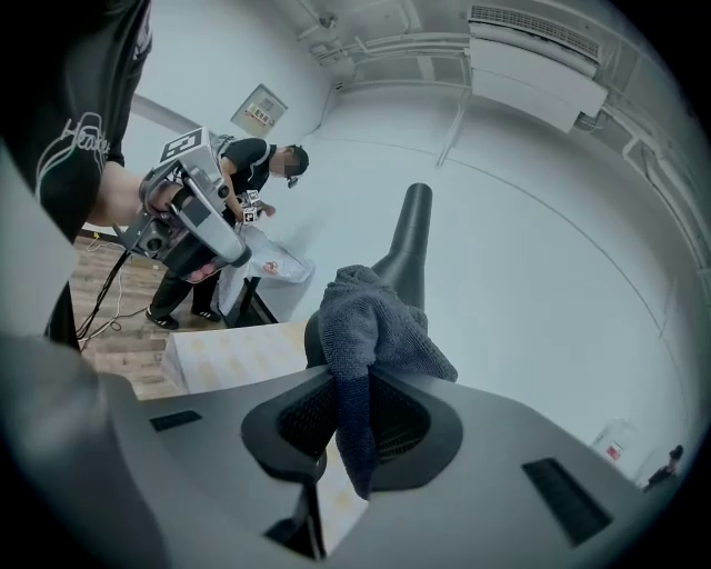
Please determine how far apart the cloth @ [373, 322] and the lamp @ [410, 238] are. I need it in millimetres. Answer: Somewhere around 123 mm.
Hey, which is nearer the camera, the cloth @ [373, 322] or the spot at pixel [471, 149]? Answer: Going with the cloth @ [373, 322].
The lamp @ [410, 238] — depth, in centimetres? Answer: Depth: 18.2 cm.
